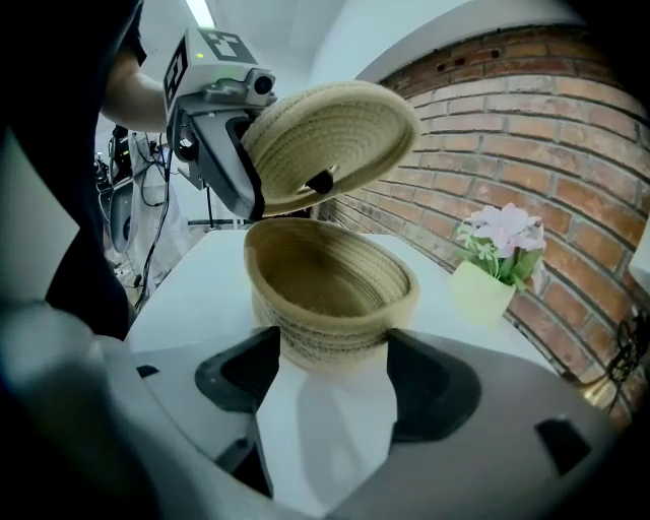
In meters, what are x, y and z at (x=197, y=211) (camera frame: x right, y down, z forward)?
(-2.339, -0.817, 2.228)

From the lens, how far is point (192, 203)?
2.13 m

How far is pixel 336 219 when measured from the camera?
3.668 feet

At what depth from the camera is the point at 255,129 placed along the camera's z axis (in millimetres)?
92

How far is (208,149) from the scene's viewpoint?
0.09 m

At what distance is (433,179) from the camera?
1.226 feet

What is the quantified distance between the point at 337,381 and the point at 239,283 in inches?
7.69

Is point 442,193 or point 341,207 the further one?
point 341,207

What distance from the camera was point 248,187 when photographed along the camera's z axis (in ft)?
0.32

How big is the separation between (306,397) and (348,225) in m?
0.89

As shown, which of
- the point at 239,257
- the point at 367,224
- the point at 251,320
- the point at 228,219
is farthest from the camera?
the point at 228,219

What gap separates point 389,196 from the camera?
567 millimetres

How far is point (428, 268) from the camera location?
345 mm

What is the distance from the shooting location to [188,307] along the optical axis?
0.533ft

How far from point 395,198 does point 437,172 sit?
0.19m

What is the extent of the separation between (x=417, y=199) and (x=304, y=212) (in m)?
1.03

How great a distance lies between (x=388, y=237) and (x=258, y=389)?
1.811 feet

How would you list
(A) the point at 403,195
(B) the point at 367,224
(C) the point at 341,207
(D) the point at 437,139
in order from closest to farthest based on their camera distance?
(D) the point at 437,139, (A) the point at 403,195, (B) the point at 367,224, (C) the point at 341,207

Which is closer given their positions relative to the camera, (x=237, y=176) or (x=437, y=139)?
(x=237, y=176)

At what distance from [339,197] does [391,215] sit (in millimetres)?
585

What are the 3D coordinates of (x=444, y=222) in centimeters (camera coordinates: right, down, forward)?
(32.1, -9.3, 35.4)

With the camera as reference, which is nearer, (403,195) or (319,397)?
(319,397)

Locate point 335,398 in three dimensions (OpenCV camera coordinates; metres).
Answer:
(0.008, 0.124, 0.105)
